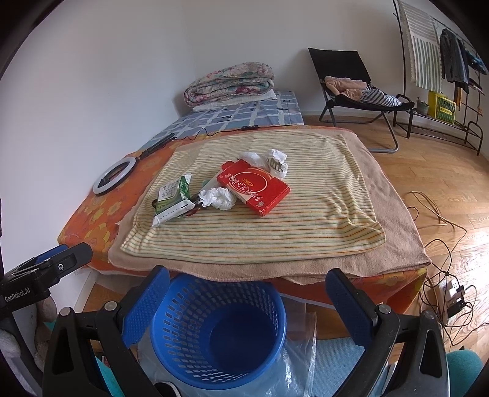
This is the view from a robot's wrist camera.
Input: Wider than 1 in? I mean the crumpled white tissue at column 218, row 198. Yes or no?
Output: Yes.
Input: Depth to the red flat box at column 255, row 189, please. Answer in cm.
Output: 34.8 cm.
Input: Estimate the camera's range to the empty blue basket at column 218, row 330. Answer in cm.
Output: 47.1 cm.
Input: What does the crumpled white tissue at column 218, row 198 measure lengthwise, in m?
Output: 0.074 m.
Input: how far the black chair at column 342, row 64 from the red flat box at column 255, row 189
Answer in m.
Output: 1.715 m.
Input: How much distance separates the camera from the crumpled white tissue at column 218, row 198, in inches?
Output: 14.2 in.
